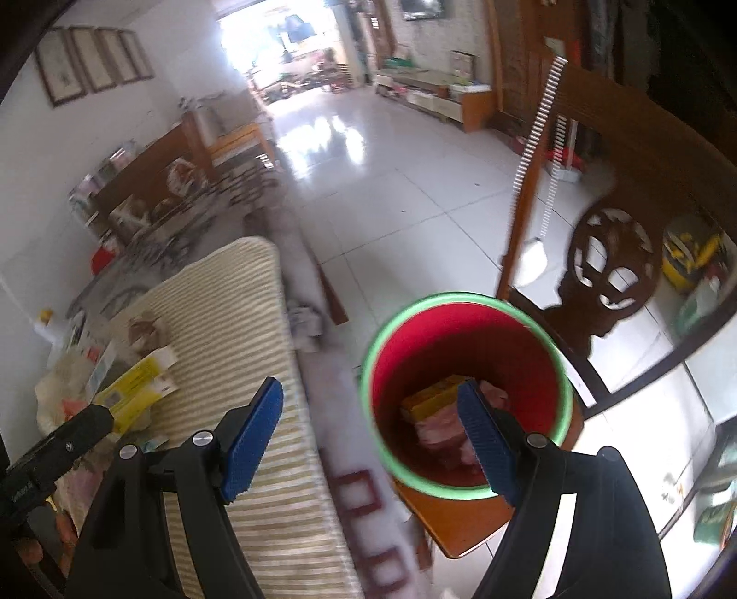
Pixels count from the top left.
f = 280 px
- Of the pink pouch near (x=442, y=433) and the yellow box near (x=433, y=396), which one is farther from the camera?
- The yellow box, it's more distant.
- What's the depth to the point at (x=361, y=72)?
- It's about 341.9 cm away.
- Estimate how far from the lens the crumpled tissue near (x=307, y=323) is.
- Maybe 29.2 cm.
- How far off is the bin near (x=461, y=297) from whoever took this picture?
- Roughly 34.6 cm from the viewpoint.
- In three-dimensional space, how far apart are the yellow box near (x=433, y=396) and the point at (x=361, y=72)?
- Estimated: 503.1 cm.
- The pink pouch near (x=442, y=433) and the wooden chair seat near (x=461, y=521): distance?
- 21.5 cm
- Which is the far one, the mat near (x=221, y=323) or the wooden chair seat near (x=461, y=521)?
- The wooden chair seat, I'd say.
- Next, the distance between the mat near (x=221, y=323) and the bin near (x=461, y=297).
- Somewhere around 29.9 cm.
